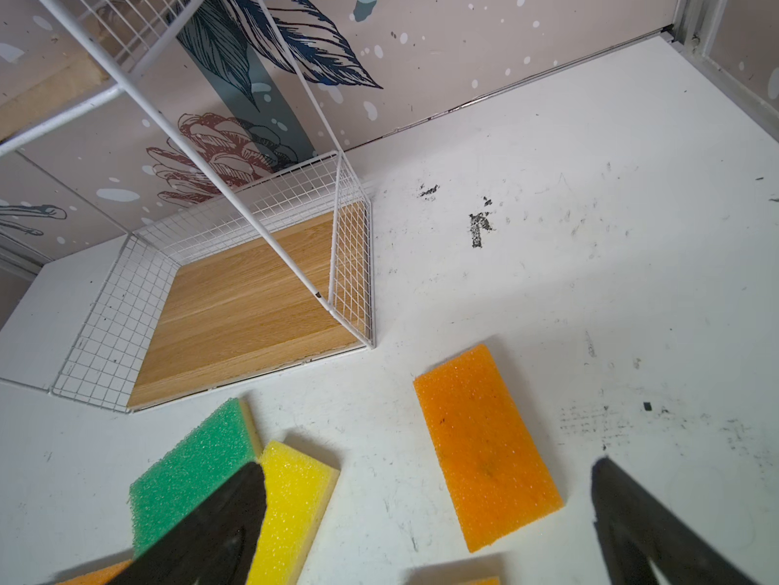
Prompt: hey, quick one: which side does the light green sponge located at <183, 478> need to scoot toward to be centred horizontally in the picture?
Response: right

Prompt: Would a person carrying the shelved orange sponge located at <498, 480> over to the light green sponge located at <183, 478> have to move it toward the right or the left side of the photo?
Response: left

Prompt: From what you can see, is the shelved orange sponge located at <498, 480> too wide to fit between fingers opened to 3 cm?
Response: yes

